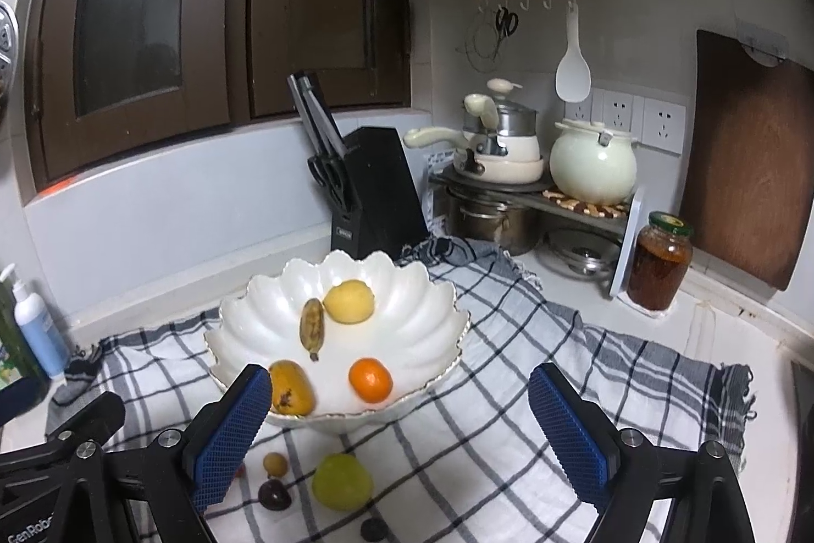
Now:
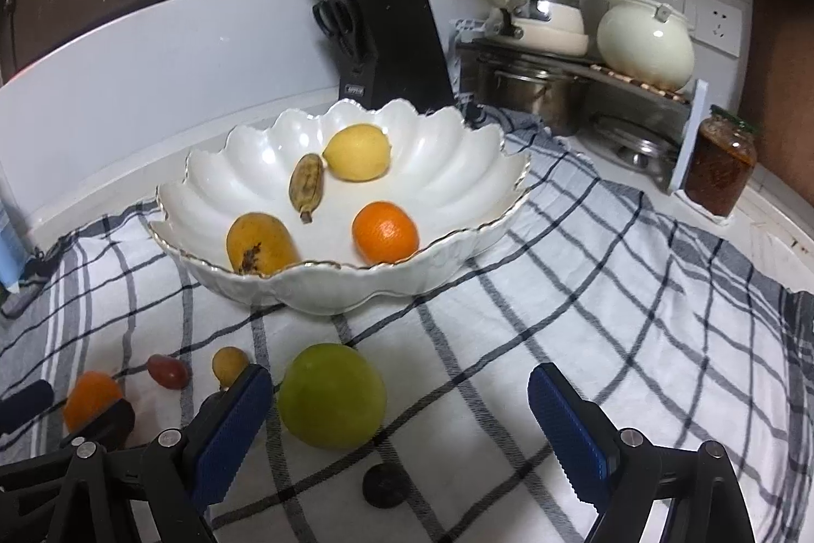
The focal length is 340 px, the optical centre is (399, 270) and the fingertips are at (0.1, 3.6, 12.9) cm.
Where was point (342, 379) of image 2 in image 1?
[348, 472]
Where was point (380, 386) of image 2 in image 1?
[369, 475]
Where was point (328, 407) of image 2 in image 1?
[340, 487]
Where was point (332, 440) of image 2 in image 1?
[342, 505]
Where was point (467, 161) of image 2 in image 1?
[429, 311]
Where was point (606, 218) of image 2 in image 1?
[541, 340]
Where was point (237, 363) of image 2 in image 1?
[280, 463]
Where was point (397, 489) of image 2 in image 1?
[380, 532]
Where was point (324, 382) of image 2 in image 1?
[337, 473]
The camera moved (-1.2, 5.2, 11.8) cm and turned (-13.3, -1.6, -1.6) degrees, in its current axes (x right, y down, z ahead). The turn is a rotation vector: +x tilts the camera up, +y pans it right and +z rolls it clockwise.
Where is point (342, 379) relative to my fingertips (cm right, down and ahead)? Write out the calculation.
Match in image 1: (348, 472)
Lens distortion: too large to triangulate
Depth ≈ 13.1 cm
Right of the camera ≈ -2.3 cm
Down from the camera ≈ 4.4 cm
From the fingertips = (right, down, depth) - fingertips = (-2.3, 4.4, 13.1) - (0.1, 3.6, 12.9) = (-2.4, 0.8, 0.2) cm
If I closed now, would that point be between the fingertips? maybe
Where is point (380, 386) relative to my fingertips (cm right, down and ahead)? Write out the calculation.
Match in image 1: (369, 475)
Lens distortion: too large to triangulate
Depth ≈ 13.9 cm
Right of the camera ≈ -0.8 cm
Down from the camera ≈ 5.0 cm
From the fingertips = (right, down, depth) - fingertips = (-0.8, 5.0, 13.9) - (0.1, 3.6, 12.9) = (-0.9, 1.4, 1.0) cm
If I closed now, would that point be between the fingertips? maybe
